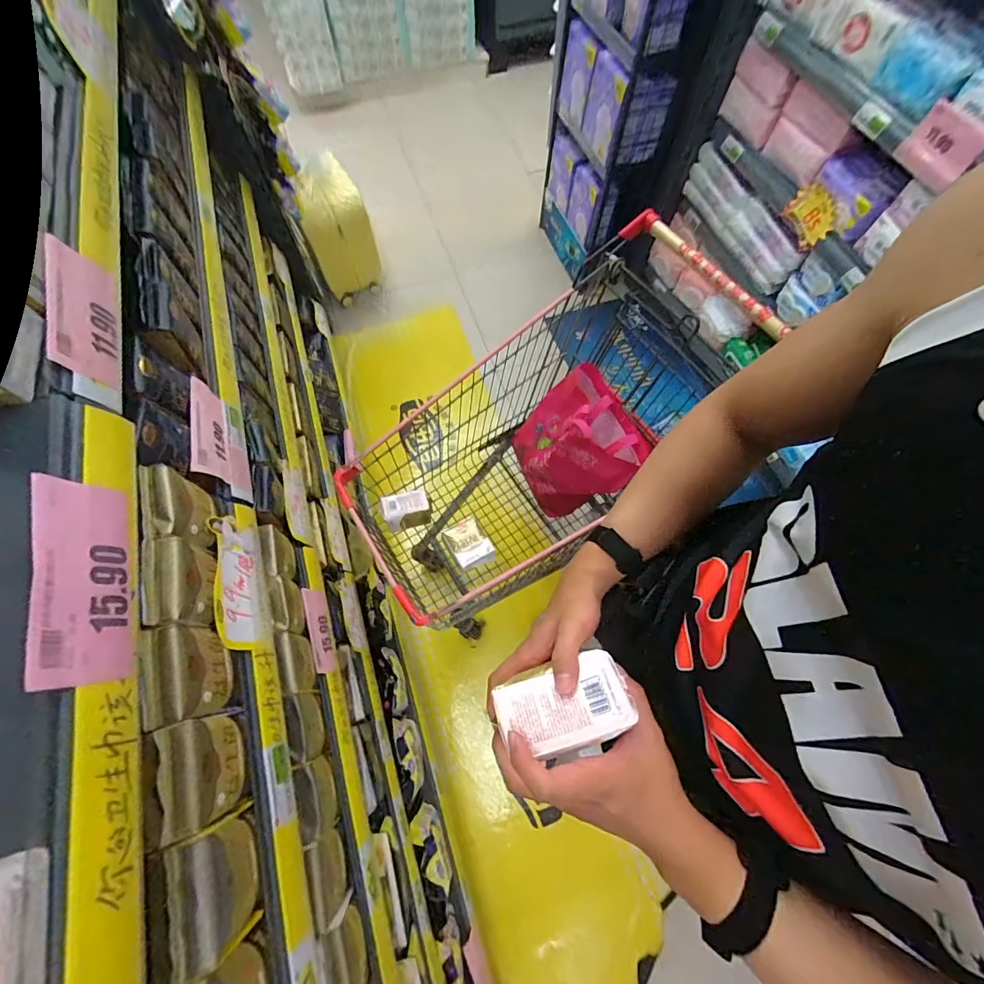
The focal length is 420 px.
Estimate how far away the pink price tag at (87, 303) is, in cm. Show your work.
Endpoints: (46, 234), (117, 391)
Actual size ≈ 16.4 cm
Size in the image = √((117 - 46)² + (391 - 234)²) = 172 px
Distance from the camera = focal length · actual size / size in the image = 420 · 16.4 / 172 = 40.0 cm
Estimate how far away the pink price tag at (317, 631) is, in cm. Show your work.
Endpoints: (313, 589), (328, 674)
Actual size ≈ 15.6 cm
Size in the image = √((328 - 313)² + (674 - 589)²) = 86 px
Distance from the camera = focal length · actual size / size in the image = 420 · 15.6 / 86 = 76.2 cm
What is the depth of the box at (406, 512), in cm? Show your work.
Endpoints: (382, 515), (430, 503)
Actual size ≈ 12.0 cm
Size in the image = √((430 - 382)² + (515 - 503)²) = 49 px
Distance from the camera = focal length · actual size / size in the image = 420 · 12.0 / 49 = 102.9 cm
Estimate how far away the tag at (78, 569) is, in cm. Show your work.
Endpoints: (81, 483), (74, 688)
Actual size ≈ 14.9 cm
Size in the image = √((81 - 74)² + (688 - 483)²) = 205 px
Distance from the camera = focal length · actual size / size in the image = 420 · 14.9 / 205 = 30.5 cm
